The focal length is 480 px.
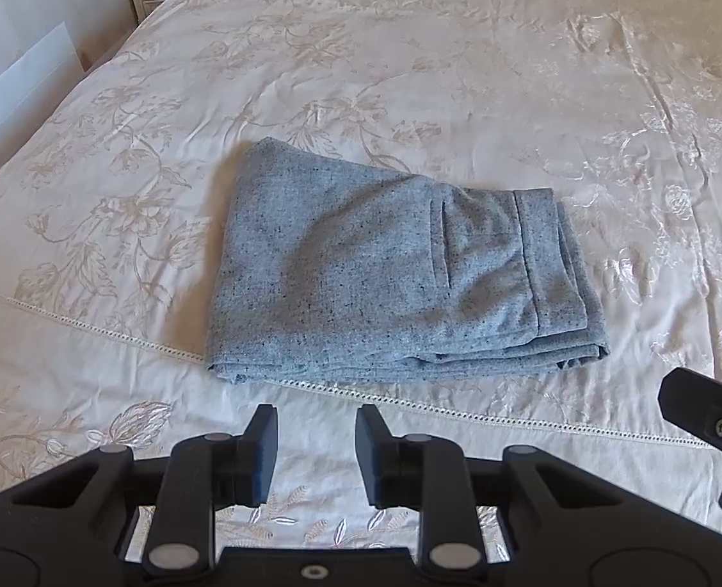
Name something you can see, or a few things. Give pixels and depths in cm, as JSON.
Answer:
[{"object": "grey-blue speckled pants", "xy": [390, 277], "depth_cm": 36.8}, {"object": "cream bedspread", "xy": [441, 47], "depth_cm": 65.6}]

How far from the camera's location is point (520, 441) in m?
0.361

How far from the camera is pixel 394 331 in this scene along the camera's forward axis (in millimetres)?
333

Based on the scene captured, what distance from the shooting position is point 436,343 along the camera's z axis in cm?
33.6

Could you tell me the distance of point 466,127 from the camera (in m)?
0.540

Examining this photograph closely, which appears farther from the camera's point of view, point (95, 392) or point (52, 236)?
point (52, 236)

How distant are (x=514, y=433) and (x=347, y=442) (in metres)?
0.136

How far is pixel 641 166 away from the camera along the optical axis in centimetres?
53.0

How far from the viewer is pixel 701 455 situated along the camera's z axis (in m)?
0.342

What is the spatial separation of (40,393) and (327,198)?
320mm

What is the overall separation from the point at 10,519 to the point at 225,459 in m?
0.052

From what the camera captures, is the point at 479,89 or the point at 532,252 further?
the point at 479,89

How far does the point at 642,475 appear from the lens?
1.131ft

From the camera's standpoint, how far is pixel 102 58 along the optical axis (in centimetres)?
144.2

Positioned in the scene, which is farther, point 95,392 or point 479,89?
point 479,89

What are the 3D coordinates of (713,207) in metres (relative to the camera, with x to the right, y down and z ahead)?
(0.477, -0.117, 0.507)

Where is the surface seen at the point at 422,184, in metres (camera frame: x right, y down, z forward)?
(0.060, -0.104, 0.448)

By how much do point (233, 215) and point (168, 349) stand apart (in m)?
0.136
